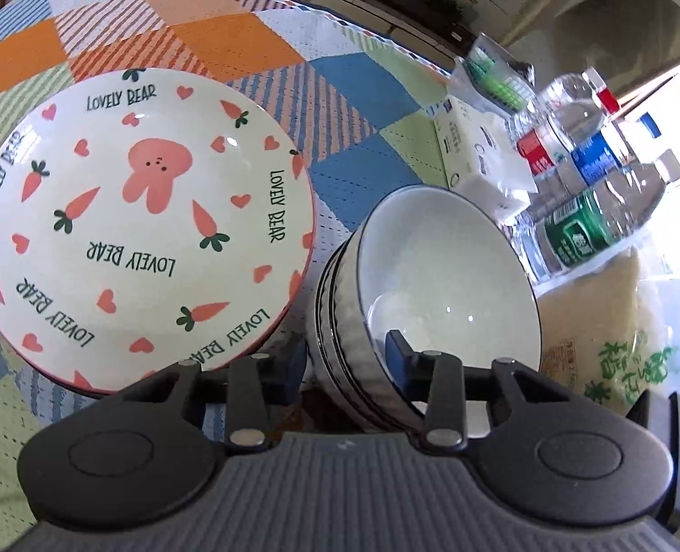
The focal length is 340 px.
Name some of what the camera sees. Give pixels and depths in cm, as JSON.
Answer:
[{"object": "patchwork table", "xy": [362, 164], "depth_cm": 29.1}, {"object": "rabbit plate", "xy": [137, 219], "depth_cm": 15.8}]

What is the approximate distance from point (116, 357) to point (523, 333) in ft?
0.636

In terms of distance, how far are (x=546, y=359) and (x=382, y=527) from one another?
0.286 meters

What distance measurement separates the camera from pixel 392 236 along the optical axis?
0.519 feet

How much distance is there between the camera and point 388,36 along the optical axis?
0.460m

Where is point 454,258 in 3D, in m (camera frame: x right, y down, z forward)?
(0.059, -0.009, 0.168)

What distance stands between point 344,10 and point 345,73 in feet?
2.963

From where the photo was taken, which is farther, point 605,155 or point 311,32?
point 311,32

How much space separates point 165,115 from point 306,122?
13.5cm

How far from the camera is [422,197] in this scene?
156 mm

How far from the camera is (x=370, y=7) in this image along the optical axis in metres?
0.901

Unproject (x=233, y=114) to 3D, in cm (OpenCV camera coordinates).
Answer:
(-7.1, -10.5, 19.4)

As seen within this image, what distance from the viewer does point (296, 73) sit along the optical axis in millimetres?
304

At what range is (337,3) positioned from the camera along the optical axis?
34.90 inches

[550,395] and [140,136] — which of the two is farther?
[140,136]

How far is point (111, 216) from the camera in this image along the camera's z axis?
152 millimetres

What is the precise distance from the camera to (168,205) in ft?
0.557

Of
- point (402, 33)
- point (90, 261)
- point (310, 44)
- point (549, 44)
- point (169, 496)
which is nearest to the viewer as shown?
point (169, 496)
